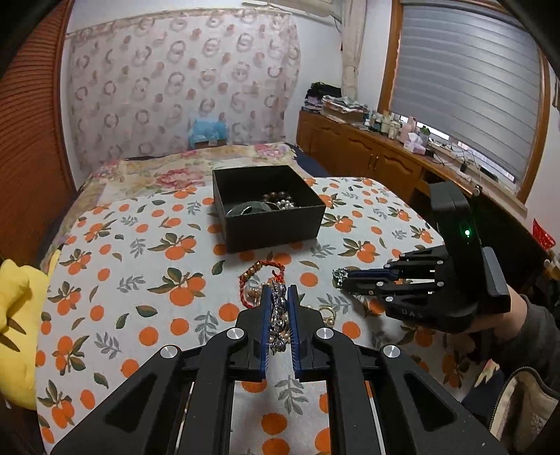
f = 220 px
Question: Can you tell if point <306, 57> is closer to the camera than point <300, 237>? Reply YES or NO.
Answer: NO

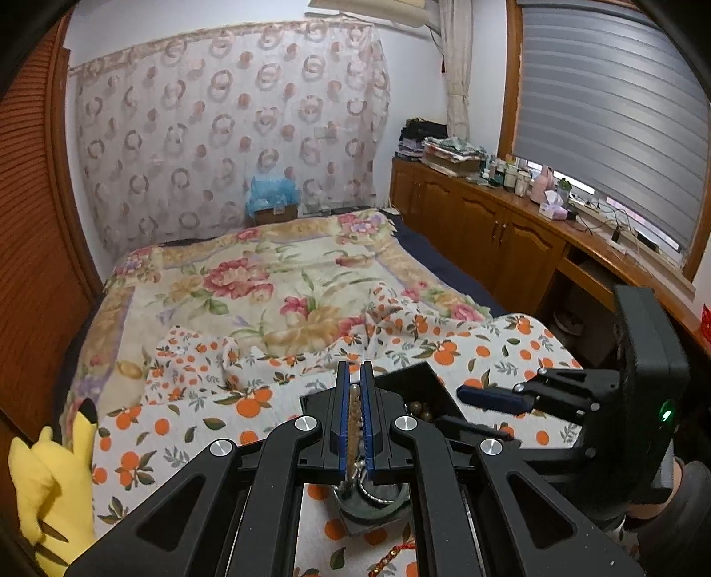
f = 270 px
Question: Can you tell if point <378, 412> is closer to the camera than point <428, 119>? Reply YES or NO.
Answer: YES

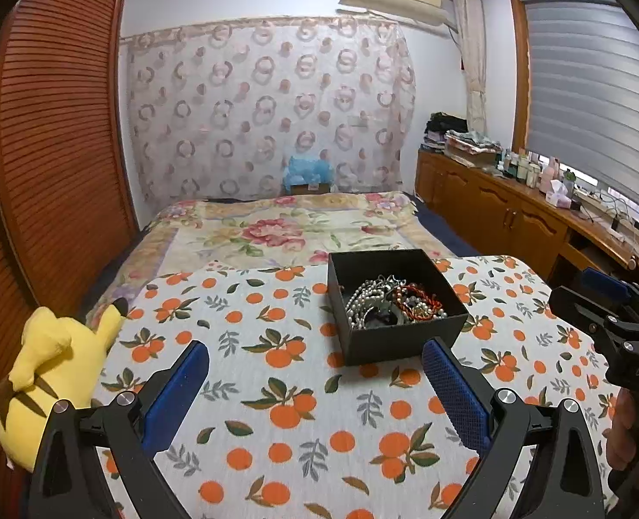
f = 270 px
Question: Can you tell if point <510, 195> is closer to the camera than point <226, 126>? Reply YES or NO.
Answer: YES

